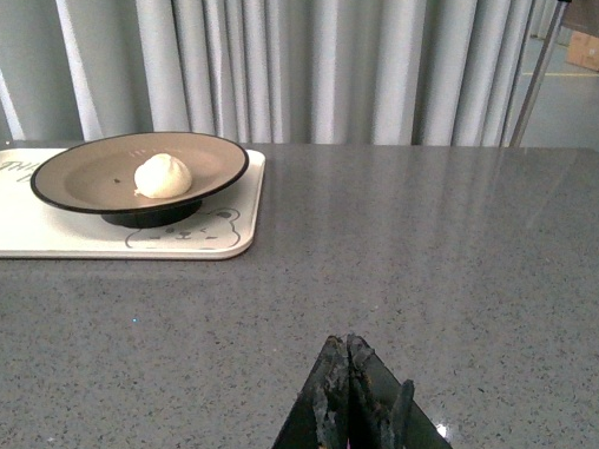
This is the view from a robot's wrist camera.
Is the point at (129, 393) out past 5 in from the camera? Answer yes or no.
Yes.
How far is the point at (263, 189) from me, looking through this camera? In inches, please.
Its depth is about 22.7 in.
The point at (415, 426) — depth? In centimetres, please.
The point at (415, 426) sits about 7.0 cm away.
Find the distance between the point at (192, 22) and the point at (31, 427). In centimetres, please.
They're about 54.7 cm apart.
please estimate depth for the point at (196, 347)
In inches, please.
Estimated at 13.1 in.
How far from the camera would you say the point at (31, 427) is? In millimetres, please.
It's roughly 270 mm from the lens.
